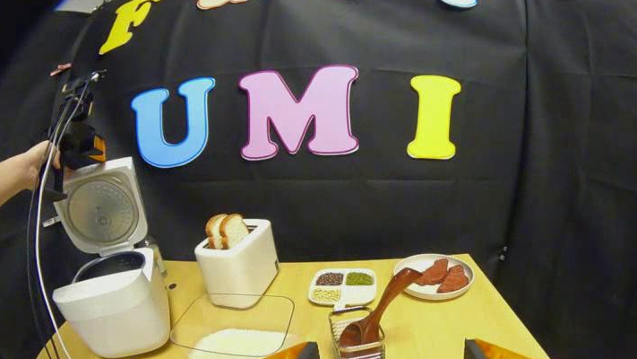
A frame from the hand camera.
Tell me the distance between the camera and the small divided tray at x=344, y=286. Use meters. A rough figure will do. Just the number.

0.63

Estimate depth: the wooden spoon at x=378, y=306. Use meters. A rough figure will do. Just the number.

0.38

the depth at point x=212, y=223? Use meters. A rough figure will do. Just the number.

0.61

In this picture, how far from the camera is the white toaster at x=237, y=261? Use meters. A rough figure will do. Just the number.

0.57

How far from the camera would you say point x=183, y=175 is? Use meters. A rough figure will do. Just the number.

0.87

From the camera, how far is point x=412, y=316? Use meters. A rough figure will do. Just the number.

0.49

